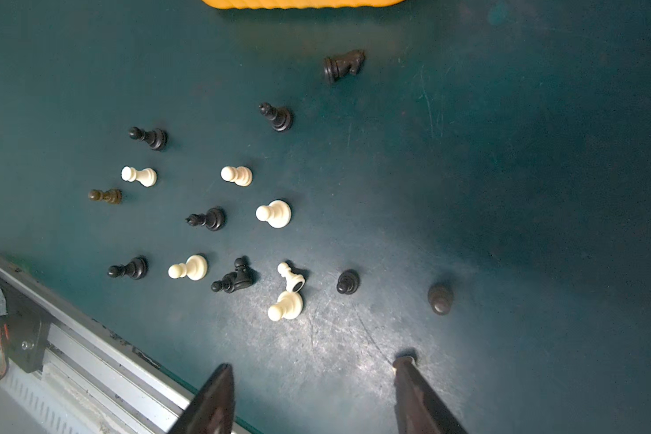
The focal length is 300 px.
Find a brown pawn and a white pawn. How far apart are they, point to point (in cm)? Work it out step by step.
Brown pawn: pixel (110, 196), depth ~ 31.9 cm
White pawn: pixel (195, 267), depth ~ 27.3 cm
Offset in the image plane ~ 12.7 cm
Depth offset = 31.9 - 27.3 = 4.6 cm
Straight-line distance = sqrt(offset in the image plane**2 + depth offset**2) = sqrt(12.7**2 + 4.6**2) = 13.5 cm
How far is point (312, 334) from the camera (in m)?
0.240
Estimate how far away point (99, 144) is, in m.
0.345
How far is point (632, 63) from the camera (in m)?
0.175
